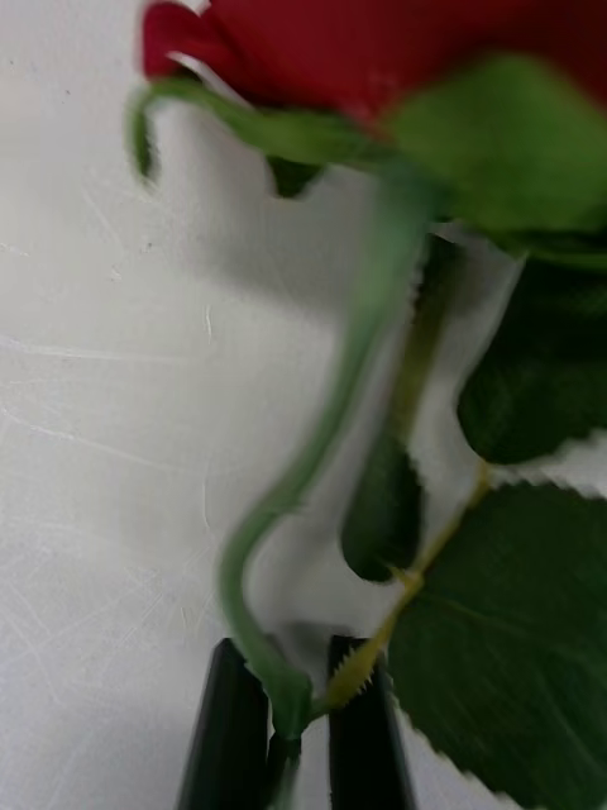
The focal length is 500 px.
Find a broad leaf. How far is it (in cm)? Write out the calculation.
Pixel: (546, 370)
Edges: (532, 262), (532, 457)
Span in pixels = 457 - 262 = 195 px
Real span: about 3.3 cm
Distance = focal length * real span / span in pixels = 500 * 3.3 / 195 = 8.5 cm
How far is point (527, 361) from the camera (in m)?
0.083
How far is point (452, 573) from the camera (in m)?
0.092
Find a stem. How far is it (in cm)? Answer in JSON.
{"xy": [405, 206], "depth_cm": 8.0}
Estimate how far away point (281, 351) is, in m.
0.094
